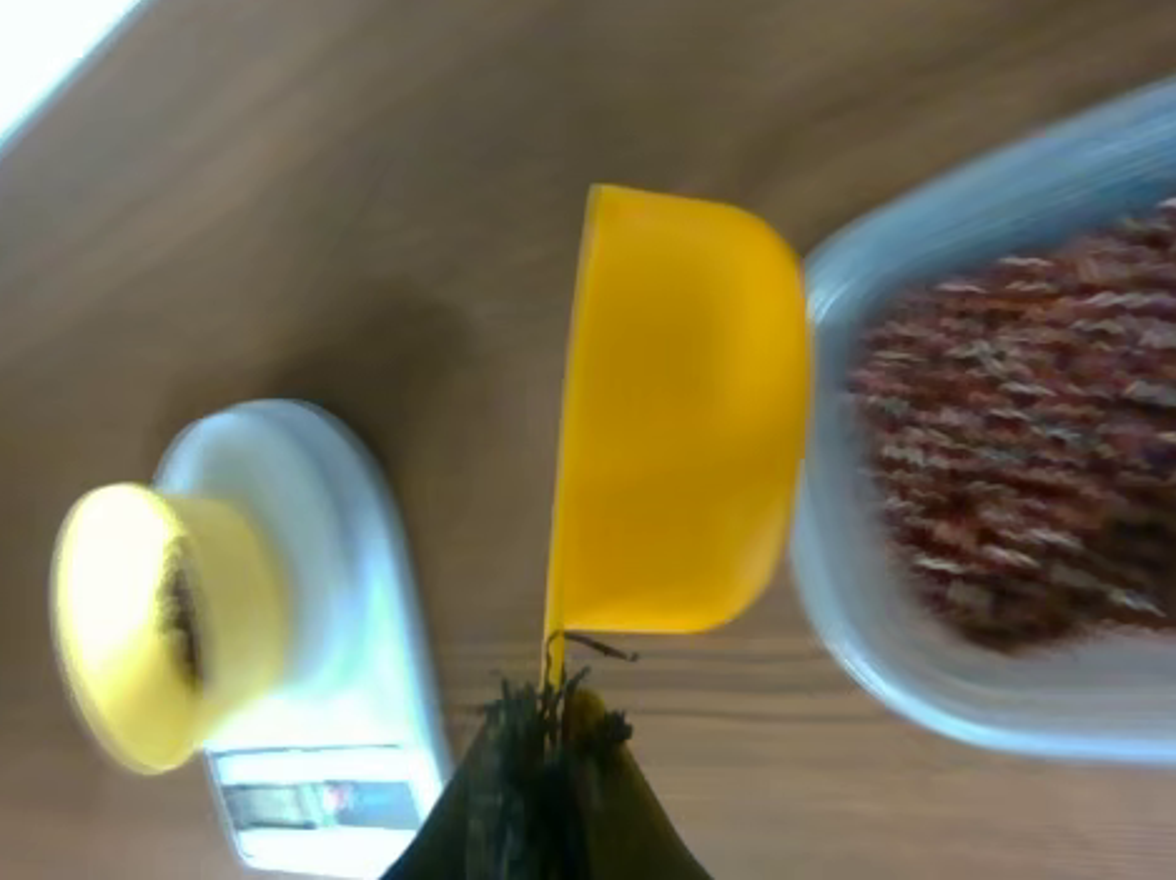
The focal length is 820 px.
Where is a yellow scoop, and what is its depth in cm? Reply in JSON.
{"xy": [683, 427], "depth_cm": 11.2}
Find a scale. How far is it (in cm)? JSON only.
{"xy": [322, 750], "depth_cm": 36.3}
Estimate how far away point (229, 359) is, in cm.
43.0
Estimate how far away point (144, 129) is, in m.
0.470
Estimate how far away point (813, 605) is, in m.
0.183
